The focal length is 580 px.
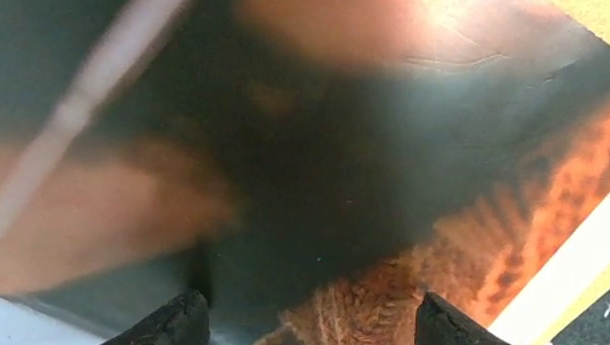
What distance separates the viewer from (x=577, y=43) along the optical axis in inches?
5.02

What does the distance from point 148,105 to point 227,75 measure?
0.058ft

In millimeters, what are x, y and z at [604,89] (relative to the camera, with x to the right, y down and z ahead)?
(69, -19, 133)

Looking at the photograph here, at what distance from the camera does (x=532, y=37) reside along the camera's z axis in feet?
0.413

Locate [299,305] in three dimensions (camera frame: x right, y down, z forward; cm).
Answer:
(-0.1, 3.6, 15.3)

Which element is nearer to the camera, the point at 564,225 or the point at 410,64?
the point at 410,64

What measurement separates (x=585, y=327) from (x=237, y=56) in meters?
0.135

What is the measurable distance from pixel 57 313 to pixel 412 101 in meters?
0.103

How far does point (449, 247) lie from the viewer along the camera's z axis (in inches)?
5.89

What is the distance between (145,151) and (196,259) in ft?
0.102

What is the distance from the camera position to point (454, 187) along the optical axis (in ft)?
0.464

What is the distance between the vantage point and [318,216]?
0.463ft

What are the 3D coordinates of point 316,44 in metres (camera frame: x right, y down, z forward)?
(0.002, -0.026, 0.122)

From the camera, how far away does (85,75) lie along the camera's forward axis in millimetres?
119

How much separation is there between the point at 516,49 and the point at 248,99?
0.059 meters

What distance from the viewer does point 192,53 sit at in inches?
4.71

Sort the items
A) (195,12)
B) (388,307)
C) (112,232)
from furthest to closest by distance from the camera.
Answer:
(388,307) > (112,232) > (195,12)

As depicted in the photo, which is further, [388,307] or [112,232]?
[388,307]

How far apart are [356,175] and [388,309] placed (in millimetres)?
44

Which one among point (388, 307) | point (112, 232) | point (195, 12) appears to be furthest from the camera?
point (388, 307)

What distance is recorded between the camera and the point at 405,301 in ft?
0.515

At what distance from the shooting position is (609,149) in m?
0.141

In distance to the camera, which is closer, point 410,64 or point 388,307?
point 410,64
